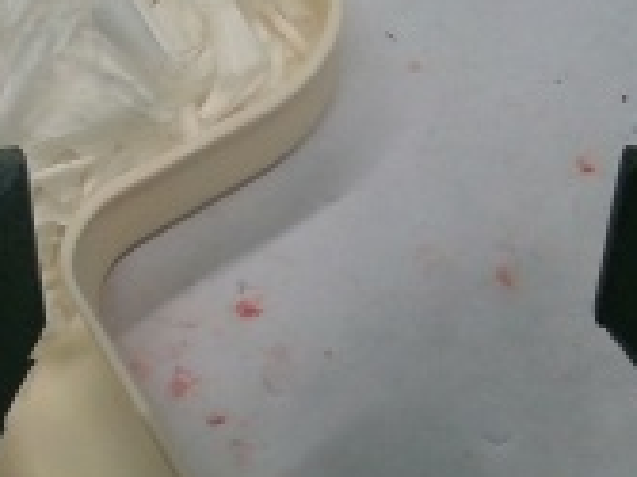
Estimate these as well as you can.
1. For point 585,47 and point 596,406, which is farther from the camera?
point 585,47
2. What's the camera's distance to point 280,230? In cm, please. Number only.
15.8
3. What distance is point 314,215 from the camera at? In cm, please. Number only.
15.9
